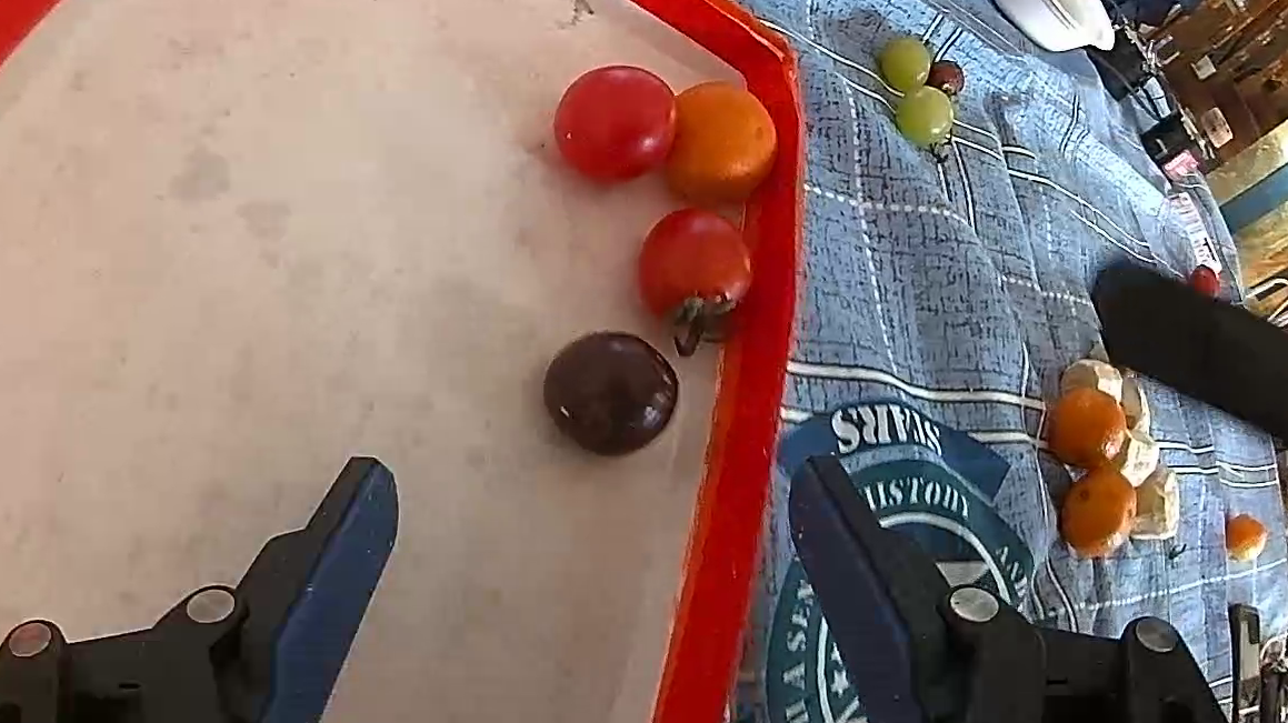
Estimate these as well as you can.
(1) Does the red tomato at pixel (616,117) fit in 0.072 metres of space side to side? (yes/no)
Solution: yes
(2) If I'm looking through this camera, how far away is the red-rimmed white tray in m?
Solution: 0.139
(3) How far is the red tomato at pixel (616,117) located from the red-rimmed white tray at pixel (227,207) in m?
Solution: 0.095
(4) In this picture, how far from the camera is the red tomato at pixel (616,117) in m?
Solution: 0.166
